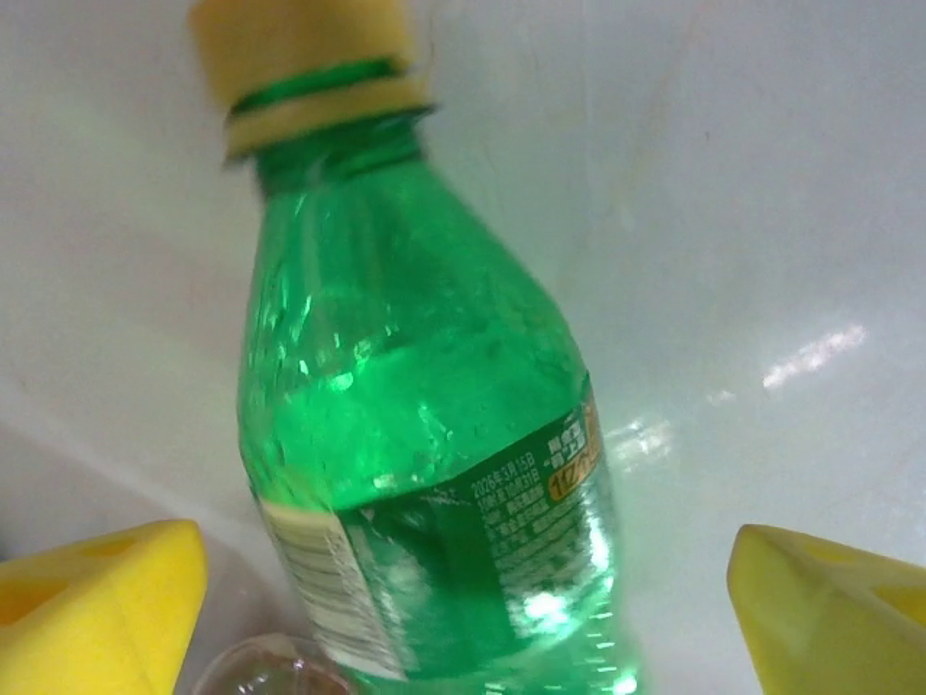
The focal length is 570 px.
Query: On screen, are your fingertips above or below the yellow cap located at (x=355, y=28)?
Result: below
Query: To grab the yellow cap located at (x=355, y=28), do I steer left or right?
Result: left
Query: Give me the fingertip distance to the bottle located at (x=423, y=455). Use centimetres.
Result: 3.1 cm
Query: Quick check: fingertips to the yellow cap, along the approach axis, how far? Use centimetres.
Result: 4.8 cm
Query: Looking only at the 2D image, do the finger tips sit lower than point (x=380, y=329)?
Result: yes
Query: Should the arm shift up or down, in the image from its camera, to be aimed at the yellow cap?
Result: up
